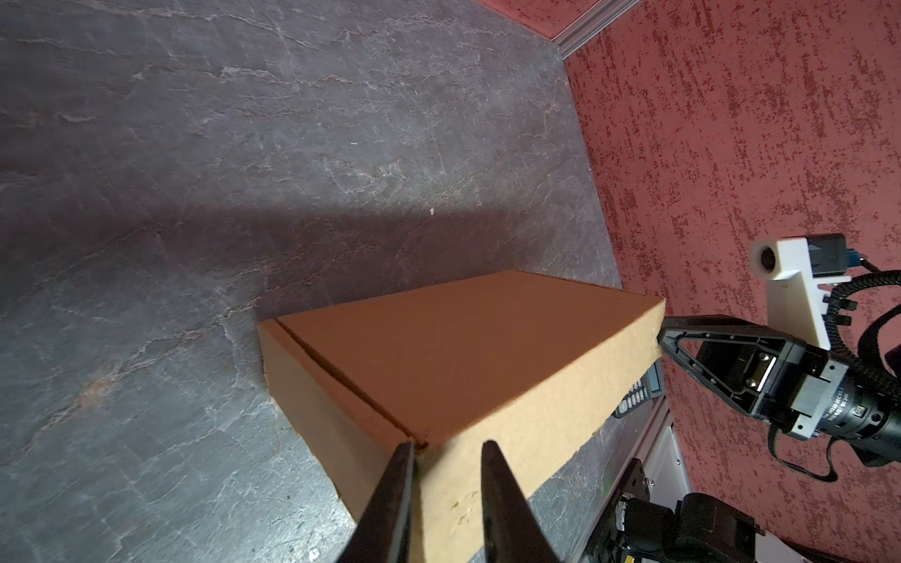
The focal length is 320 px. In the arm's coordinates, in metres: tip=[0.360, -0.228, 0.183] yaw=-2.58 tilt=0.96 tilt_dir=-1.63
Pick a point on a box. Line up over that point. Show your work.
Box: pixel (511, 358)
Going straight down, the gripper lands at: (444, 462)
Error right in the picture ≈ 0.055 m
Error up in the picture ≈ 0.029 m
Picture right, in the arm's axes = (cos(yaw), sin(yaw)) = (cos(-2.58), sin(-2.58)) = (-0.846, -0.533)
Picture up, in the arm's axes = (-sin(yaw), cos(yaw)) = (0.533, -0.846)
Move = error right × picture right + error up × picture up = 0.055 × (-0.846, -0.533) + 0.029 × (0.533, -0.846) = (-0.031, -0.054) m
New position = tip + move = (0.360, -0.228) + (-0.031, -0.054) = (0.329, -0.282) m
Length of the move = √((-0.031)² + (-0.054)²) = 0.062 m
Already lined up (within 0.02 m)? 0.062 ≥ 0.02, so no
